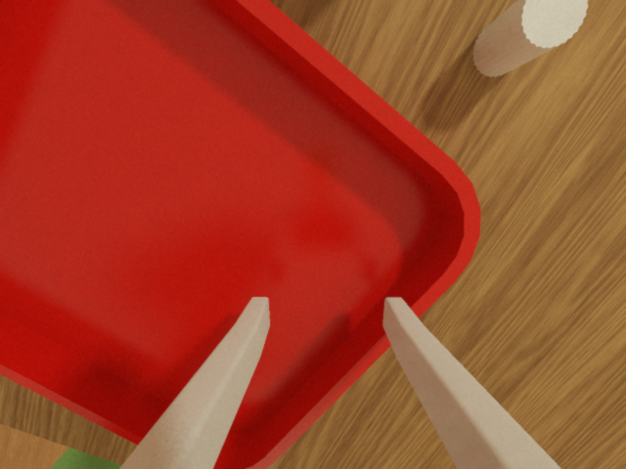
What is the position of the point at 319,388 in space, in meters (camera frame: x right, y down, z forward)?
(0.004, 0.100, 0.156)

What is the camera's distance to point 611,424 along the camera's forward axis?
183 mm

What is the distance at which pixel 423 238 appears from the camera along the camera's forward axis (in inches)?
5.73

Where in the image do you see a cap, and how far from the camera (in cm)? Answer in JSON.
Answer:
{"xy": [526, 33], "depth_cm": 9.5}

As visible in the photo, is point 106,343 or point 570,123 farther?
point 106,343

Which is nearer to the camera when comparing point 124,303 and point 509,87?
point 509,87

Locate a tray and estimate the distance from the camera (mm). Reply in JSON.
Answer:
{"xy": [205, 211], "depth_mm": 144}

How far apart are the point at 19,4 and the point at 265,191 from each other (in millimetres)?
149

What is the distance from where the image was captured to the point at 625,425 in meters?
0.18

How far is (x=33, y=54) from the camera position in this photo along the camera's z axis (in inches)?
4.92

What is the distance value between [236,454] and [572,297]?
255 millimetres

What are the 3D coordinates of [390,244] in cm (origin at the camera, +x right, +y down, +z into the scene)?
(4.8, 0.6, 14.7)

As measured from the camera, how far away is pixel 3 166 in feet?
0.46

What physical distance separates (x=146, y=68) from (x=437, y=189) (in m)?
0.17

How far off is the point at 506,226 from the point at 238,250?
0.16m

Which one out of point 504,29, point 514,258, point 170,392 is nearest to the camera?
point 504,29

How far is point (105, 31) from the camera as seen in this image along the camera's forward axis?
122mm

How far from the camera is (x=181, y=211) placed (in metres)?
0.14

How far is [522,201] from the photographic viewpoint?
0.14 metres
